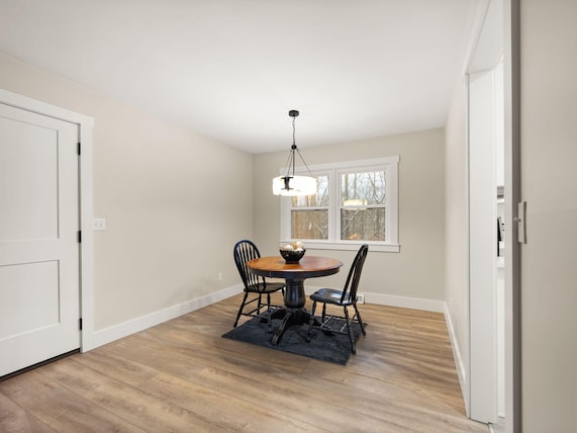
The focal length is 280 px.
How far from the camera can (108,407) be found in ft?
5.90

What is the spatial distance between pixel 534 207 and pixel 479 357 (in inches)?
52.3

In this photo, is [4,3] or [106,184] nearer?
[4,3]

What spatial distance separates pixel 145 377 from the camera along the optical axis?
2.13 m

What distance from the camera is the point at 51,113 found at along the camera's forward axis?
235 centimetres

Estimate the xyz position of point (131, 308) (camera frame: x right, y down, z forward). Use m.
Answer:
(-1.66, 0.97, 2.97)

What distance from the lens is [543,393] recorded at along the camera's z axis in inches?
27.4

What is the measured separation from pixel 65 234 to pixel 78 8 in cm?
176

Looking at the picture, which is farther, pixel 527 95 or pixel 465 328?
pixel 465 328

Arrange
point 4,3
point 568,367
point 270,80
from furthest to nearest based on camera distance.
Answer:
point 270,80 > point 4,3 > point 568,367

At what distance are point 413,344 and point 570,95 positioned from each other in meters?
2.61

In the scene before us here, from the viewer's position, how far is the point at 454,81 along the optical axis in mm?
2452

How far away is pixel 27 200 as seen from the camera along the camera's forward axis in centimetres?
224

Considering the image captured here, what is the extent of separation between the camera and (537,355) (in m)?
0.73

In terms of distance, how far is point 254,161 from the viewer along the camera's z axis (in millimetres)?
5010

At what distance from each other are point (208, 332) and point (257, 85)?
253cm

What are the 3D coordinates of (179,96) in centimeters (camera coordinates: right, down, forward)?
(-108, -119, 276)

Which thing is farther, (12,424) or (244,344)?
(244,344)

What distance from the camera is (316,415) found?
1.71 m

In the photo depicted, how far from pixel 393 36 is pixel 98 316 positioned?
3.42 metres

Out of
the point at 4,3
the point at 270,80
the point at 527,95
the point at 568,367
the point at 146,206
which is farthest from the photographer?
the point at 146,206

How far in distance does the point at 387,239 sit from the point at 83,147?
3.72 m

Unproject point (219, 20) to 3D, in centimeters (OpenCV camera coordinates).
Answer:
(-42, -121, 172)
